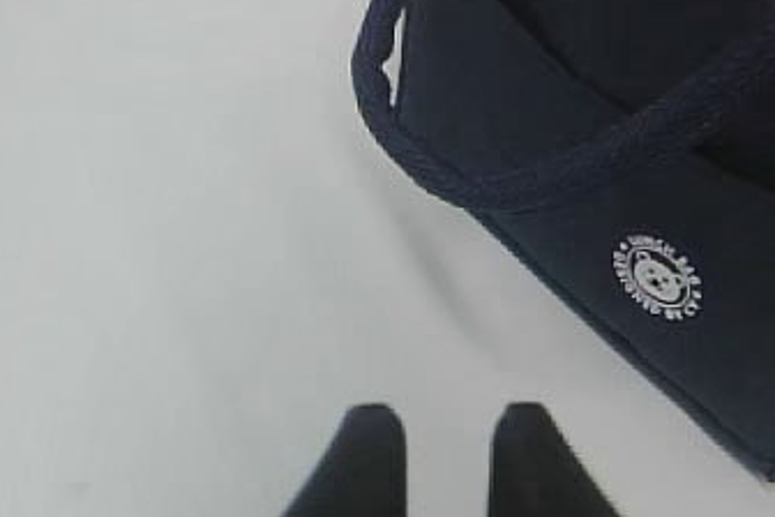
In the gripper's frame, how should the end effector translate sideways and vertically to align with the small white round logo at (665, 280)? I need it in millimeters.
Shift 76 millimeters to the right and 93 millimeters down.
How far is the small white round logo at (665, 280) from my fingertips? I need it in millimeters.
Estimated at 271 millimeters.
